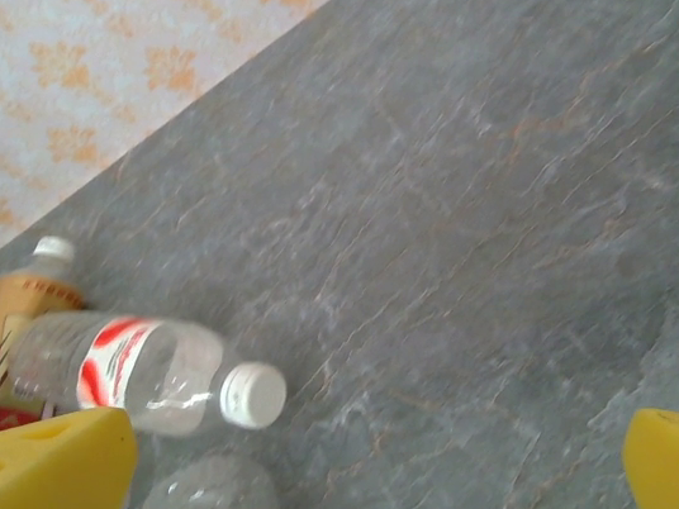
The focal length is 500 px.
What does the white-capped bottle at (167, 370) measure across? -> 59 mm
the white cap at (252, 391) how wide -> 33 mm
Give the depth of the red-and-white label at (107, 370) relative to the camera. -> 275 mm
